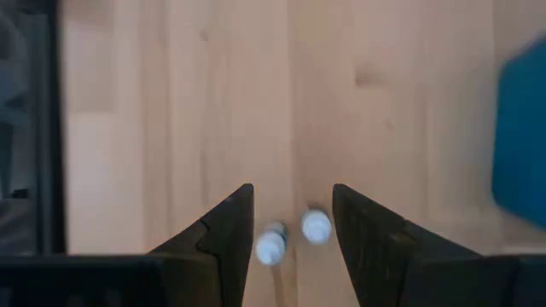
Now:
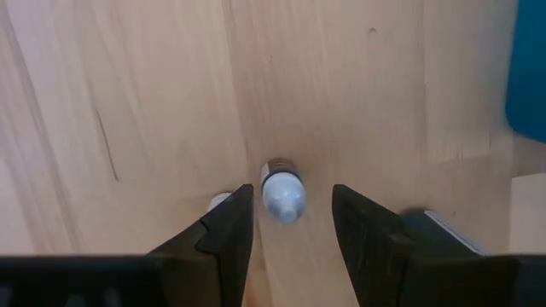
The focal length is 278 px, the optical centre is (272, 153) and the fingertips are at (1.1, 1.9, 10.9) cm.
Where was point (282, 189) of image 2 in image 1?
[315, 220]
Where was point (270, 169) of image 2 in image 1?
[309, 208]
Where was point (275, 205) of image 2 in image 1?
[308, 232]
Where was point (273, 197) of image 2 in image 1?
[308, 226]
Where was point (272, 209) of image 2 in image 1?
[307, 235]
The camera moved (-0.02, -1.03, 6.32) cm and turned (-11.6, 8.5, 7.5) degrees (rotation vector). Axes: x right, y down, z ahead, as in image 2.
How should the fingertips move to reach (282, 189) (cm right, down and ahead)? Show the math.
Same point in image 1: (315, 220)
Lens distortion: small
With the camera's turn undone = (315, 220) rotated by (11.6, -8.5, -7.5) degrees = (277, 159)
Disparity in y = 159 − 189 = -30 px
Pixels from centre = 159 − 153 = 6 px
Depth = (focal length × move down − pixels from centre × move ahead) ÷ disparity = (278 × (-1.03) − 6 × 6.32) ÷ (-30) = (-286.34 − 37.92) ÷ (-30) = -324.26 ÷ (-30) = 10.8 cm
Right of the camera = (x − centre x) × depth ÷ focal length = (282 − 272) × 10.8 ÷ 278 = 0.4 cm
Down from the camera = (y − centre y) × depth ÷ focal length = (189 − 153) × 10.8 ÷ 278 = 1.4 cm
Offset = (right, down, depth) − fingertips = (0.4, 1.4, 10.8) − (1.1, 1.9, 10.9) = (-0.7, -0.5, -0.1) cm
Is that point where the fingertips would close? yes
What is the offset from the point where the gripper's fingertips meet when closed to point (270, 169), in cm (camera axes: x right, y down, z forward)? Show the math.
Same point in image 1: (309, 208)
Lens distortion: small
With the camera's turn undone = (309, 208) rotated by (11.6, -8.5, -7.5) degrees = (270, 148)
Disparity in y = 148 − 169 = -21 px
Pixels from centre = 148 − 153 = -5 px
Depth = (focal length × move down − pixels from centre × move ahead) ÷ disparity = (278 × (-1.03) − (-5) × 6.32) ÷ (-21) = (-286.34 − (-31.6)) ÷ (-21) = -254.74 ÷ (-21) = 12.1 cm
Right of the camera = (x − centre x) × depth ÷ focal length = (270 − 272) × 12.1 ÷ 278 = -0.1 cm
Down from the camera = (y − centre y) × depth ÷ focal length = (169 − 153) × 12.1 ÷ 278 = 0.7 cm
Offset = (right, down, depth) − fingertips = (-0.1, 0.7, 12.1) − (1.1, 1.9, 10.9) = (-1.2, -1.2, 1.2) cm
Is that point where the fingertips would close? no
